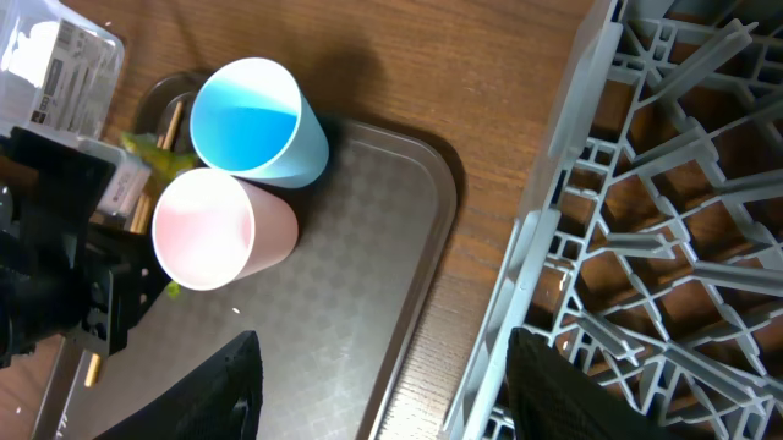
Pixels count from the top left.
- Along the line the hand is pointing, how far ahead of the fingertips does the pink cup lie? I need it in m.
= 0.187
- Does the pink cup lie on the left-hand or right-hand side of the gripper?
= left
